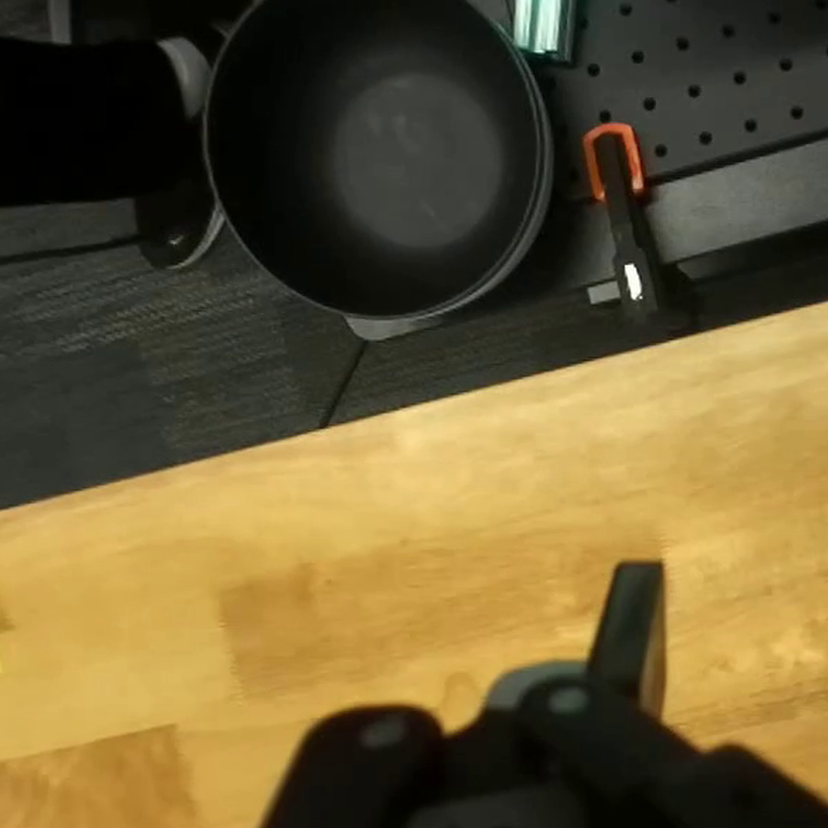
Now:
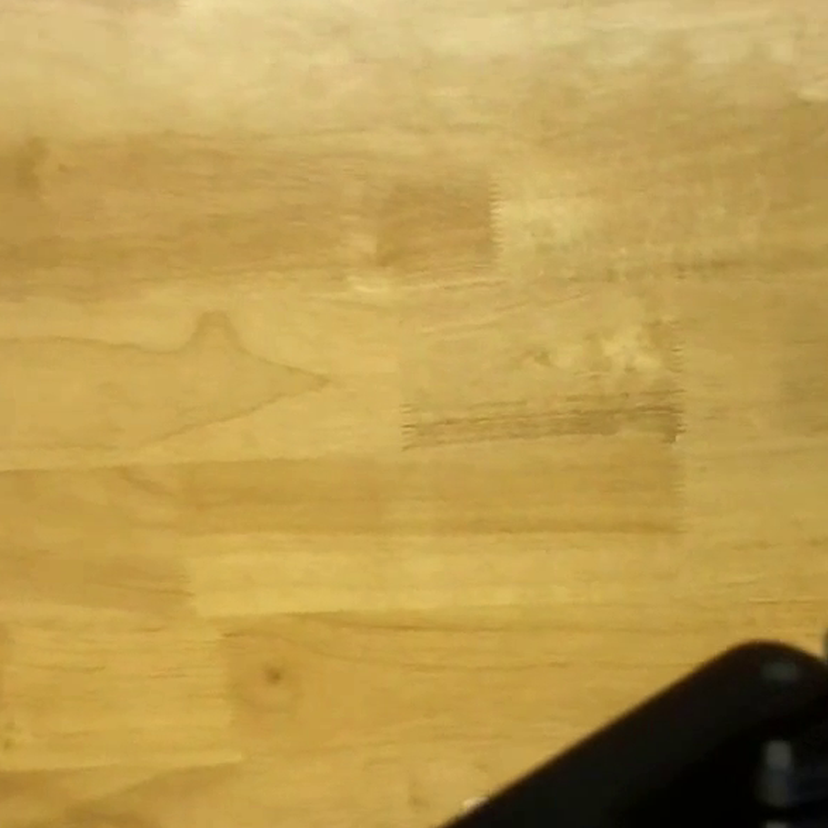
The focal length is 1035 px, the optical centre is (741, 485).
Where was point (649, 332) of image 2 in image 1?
[809, 630]
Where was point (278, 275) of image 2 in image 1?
[503, 635]
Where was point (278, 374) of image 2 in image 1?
hidden
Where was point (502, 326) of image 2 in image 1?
[688, 645]
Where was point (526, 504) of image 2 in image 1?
hidden
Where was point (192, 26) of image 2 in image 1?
[408, 457]
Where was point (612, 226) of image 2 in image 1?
[763, 550]
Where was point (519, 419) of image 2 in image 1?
[715, 718]
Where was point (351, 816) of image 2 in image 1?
out of view
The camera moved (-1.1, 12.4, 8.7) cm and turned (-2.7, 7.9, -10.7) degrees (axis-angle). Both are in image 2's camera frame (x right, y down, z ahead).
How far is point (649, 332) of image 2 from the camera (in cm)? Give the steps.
Same point in image 1: (809, 630)
Lens distortion: small
Without the rotation = (809, 630) rotated by (2.7, -7.9, 10.7) degrees = (643, 578)
Disparity in y = 578 − 332 = 246 px
Pixels from centre = 578 − 485 = 93 px
Depth = (focal length × move down − pixels from centre × move ahead) / disparity = (1035 × 12.4 − 93 × 8.7) / 246 = (12834 − 809.1) / 246 = 12024.9 / 246 = 48.9 cm
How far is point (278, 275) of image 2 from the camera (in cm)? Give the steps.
Same point in image 1: (503, 635)
Lens distortion: small
Without the rotation = (503, 635) rotated by (2.7, -7.9, 10.7) degrees = (329, 529)
Disparity in y = 529 − 275 = 254 px
Pixels from centre = 529 − 485 = 44 px
Depth = (focal length × move down − pixels from centre × move ahead) / disparity = (1035 × 12.4 − 44 × 8.7) / 254 = (12834 − 382.8) / 254 = 12451.2 / 254 = 49.0 cm
